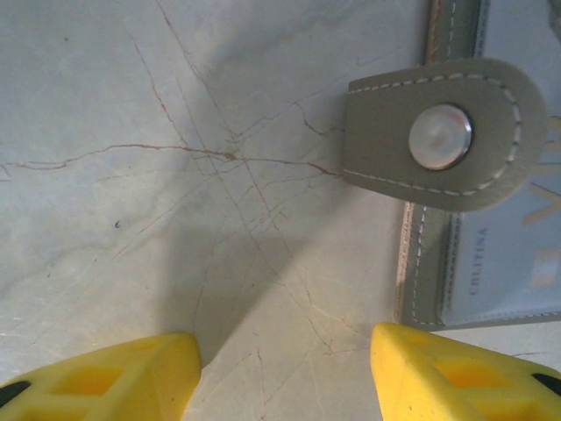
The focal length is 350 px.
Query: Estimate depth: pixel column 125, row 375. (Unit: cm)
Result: 6.5 cm
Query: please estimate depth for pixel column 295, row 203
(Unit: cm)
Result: 8.4 cm
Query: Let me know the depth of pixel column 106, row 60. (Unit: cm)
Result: 6.9 cm
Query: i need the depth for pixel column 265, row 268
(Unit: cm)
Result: 8.7 cm
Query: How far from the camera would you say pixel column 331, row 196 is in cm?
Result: 8.5 cm
